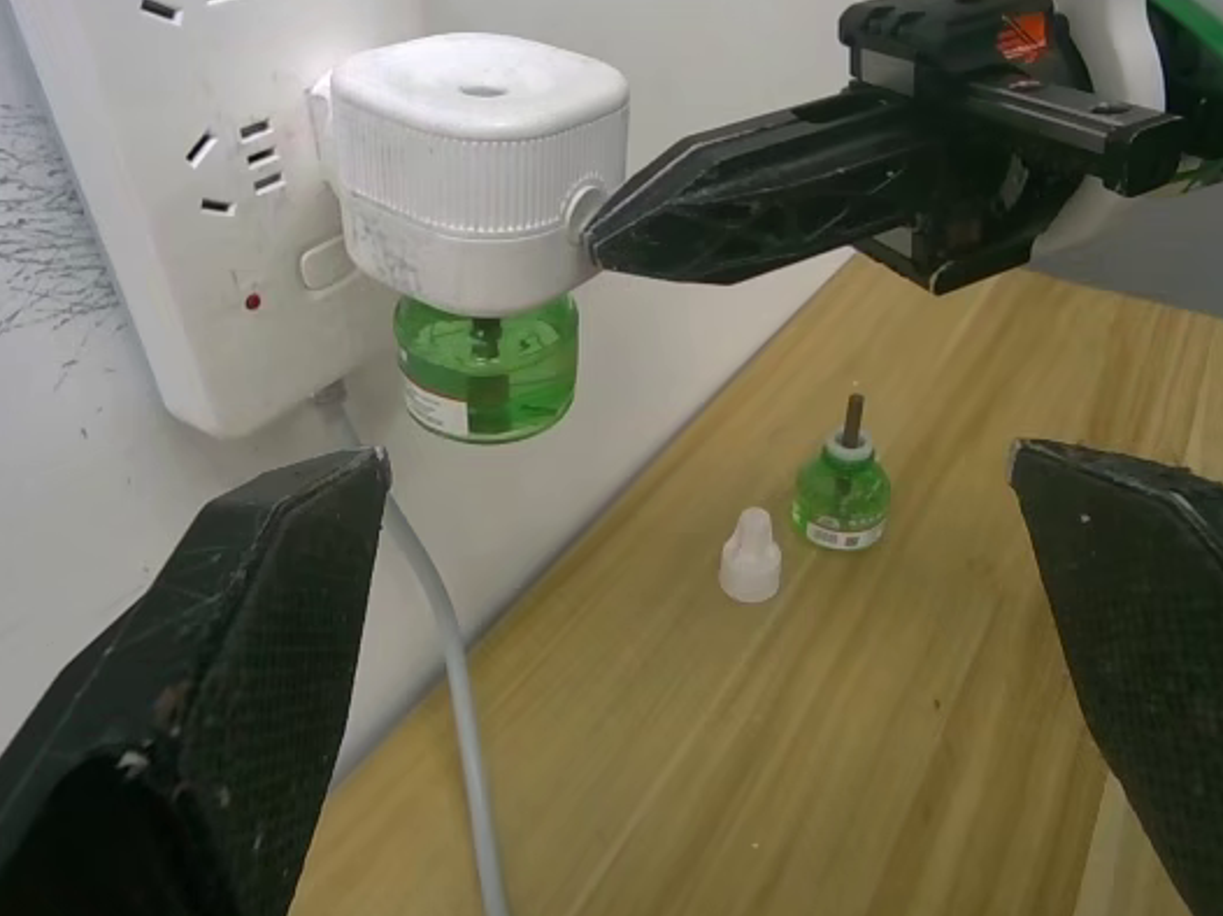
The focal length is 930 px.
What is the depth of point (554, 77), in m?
0.173
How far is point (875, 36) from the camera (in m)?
0.183
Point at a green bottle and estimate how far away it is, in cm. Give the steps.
Position in the image: (487, 380)
Endpoints: (404, 371), (576, 369)
Apparent size = √((576 - 404)² + (371 - 369)²) = 172 px
Actual size ≈ 3.7 cm
Distance from the camera = focal length · actual size / apparent size = 930 · 3.7 / 172 = 20.0 cm
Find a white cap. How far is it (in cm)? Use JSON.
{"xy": [752, 554], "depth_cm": 37.5}
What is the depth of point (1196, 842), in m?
0.071
